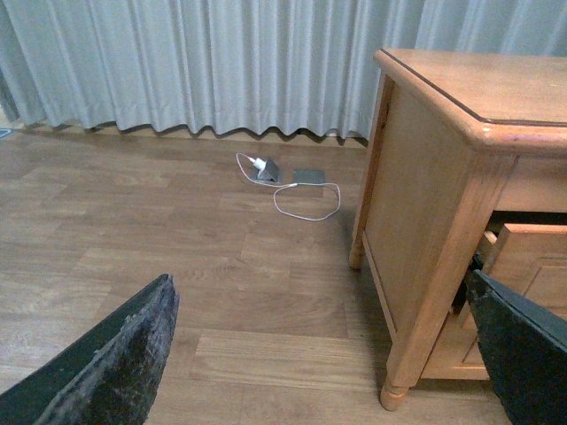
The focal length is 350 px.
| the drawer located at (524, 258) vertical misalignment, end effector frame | 17 centimeters down |
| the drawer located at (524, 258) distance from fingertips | 39 centimeters |
